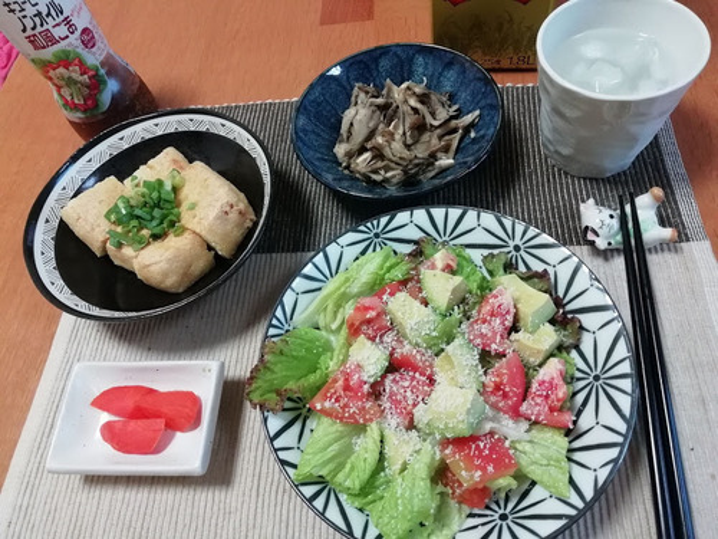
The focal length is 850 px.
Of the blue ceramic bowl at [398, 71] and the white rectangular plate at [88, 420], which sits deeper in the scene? That's the blue ceramic bowl.
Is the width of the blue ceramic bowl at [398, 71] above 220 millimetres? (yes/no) no
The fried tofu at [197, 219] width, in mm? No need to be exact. Looks like 113 millimetres.
